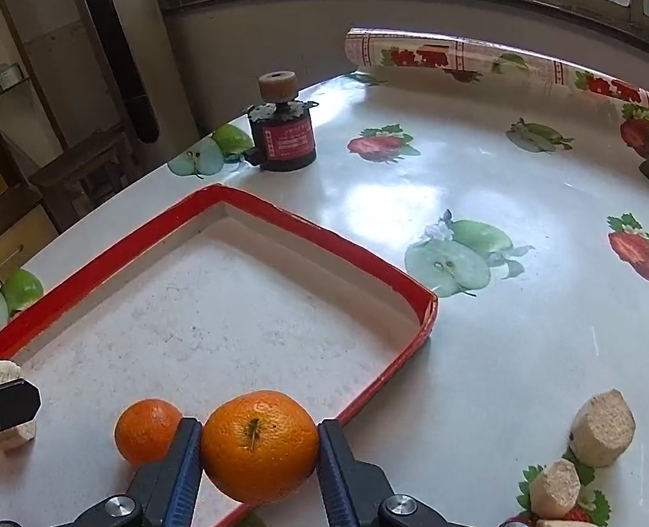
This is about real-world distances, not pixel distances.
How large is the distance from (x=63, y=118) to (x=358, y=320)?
2.03 meters

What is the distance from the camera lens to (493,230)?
29.0cm

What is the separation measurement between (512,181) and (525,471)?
0.26m

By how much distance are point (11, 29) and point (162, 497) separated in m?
2.04

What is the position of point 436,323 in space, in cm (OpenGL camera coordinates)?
(6.7, -3.4, -23.1)

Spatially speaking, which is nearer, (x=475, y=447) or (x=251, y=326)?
(x=475, y=447)

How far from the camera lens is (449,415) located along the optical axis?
187 millimetres

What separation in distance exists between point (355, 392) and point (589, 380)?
14.2 centimetres

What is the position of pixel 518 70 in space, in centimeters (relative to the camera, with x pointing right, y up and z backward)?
(23.9, 23.6, -40.3)

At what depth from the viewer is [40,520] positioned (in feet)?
0.46

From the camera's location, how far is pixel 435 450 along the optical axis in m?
0.17

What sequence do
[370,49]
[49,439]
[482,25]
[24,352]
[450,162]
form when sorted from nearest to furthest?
[49,439] < [24,352] < [450,162] < [370,49] < [482,25]

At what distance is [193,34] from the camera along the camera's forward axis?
1712 millimetres

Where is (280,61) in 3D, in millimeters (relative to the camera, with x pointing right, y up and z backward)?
(-155, 881, -1585)

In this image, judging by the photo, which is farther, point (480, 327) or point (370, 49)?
point (370, 49)

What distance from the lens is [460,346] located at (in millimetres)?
218

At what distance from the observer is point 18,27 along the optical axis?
1230mm

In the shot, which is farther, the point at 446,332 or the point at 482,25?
the point at 482,25

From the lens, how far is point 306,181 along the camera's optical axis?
0.36m

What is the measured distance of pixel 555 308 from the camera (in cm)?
23.2

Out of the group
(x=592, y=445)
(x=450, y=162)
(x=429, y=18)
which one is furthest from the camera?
(x=429, y=18)

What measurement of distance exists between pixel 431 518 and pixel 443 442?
12.1 cm

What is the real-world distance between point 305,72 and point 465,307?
1567mm
